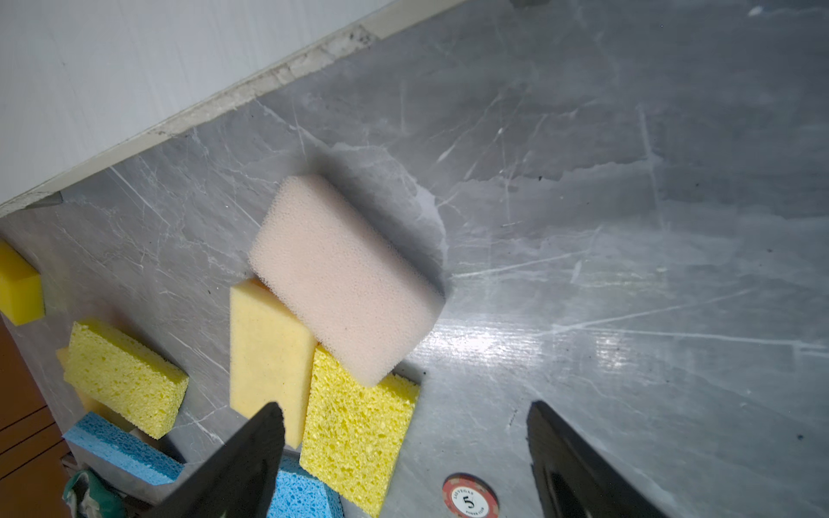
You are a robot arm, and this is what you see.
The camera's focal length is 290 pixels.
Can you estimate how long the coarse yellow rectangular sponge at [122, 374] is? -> about 12.6 cm
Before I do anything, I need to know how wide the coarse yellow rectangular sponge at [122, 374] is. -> about 7.6 cm
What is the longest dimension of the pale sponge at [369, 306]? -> about 11.2 cm
